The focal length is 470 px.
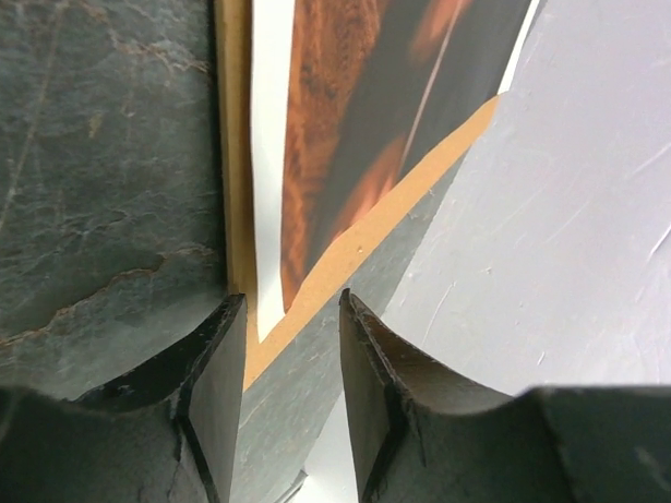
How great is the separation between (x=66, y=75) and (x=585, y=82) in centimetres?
43.9

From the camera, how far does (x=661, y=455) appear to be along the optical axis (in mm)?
33

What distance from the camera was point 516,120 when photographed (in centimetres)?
42.8

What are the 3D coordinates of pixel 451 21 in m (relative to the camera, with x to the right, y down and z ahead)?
(0.049, -0.098, 0.204)

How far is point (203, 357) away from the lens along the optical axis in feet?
0.295

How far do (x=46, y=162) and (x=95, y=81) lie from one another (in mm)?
16

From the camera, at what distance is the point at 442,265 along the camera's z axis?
17.40 inches

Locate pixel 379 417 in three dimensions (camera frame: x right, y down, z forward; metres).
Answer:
(0.007, 0.027, 0.078)

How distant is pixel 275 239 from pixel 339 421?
13.94 inches

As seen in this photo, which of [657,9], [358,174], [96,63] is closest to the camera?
[96,63]

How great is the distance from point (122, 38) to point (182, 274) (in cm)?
6.6

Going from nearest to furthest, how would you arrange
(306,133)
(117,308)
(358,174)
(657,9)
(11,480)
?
(11,480) → (117,308) → (306,133) → (358,174) → (657,9)

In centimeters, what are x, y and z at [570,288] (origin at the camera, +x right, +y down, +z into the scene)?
(19.5, 3.1, 40.9)

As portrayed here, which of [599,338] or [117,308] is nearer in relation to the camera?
[117,308]

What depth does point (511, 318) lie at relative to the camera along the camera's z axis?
1.387ft

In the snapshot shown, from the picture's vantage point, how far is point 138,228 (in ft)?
0.342

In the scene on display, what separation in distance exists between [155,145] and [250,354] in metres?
0.107

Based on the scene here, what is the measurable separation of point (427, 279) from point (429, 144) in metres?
0.202

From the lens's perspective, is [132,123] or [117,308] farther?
[117,308]

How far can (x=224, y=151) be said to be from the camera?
116mm

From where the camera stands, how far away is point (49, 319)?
0.307ft

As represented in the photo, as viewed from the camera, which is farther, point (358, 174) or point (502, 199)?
point (502, 199)

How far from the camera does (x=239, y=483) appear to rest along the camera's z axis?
0.284m
